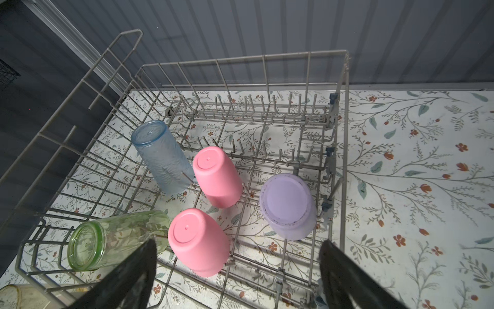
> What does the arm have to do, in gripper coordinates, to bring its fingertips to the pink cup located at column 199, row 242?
The fingertips will meet the pink cup located at column 199, row 242 after a gripper-frame move of 5.0 cm to the left, 12.4 cm down and 9.7 cm forward.
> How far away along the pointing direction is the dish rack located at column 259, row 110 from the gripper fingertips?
43.7 cm along the approach axis.
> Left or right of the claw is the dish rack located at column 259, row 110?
Pretty sure it's right.
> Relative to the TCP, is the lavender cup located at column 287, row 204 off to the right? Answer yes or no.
Yes
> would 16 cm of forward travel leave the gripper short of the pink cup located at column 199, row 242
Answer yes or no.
No
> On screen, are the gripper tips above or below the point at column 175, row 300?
In the image, the gripper tips are above the point at column 175, row 300.
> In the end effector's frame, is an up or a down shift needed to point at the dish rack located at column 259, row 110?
In gripper coordinates, the vertical direction toward the dish rack located at column 259, row 110 is down.
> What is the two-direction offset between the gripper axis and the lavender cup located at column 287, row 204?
You'd move 5.8 cm to the right and 5.2 cm down.
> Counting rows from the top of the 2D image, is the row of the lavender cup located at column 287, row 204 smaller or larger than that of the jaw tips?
The row number is smaller for the lavender cup located at column 287, row 204.
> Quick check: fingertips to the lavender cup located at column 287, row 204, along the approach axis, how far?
Looks like 8.8 cm.
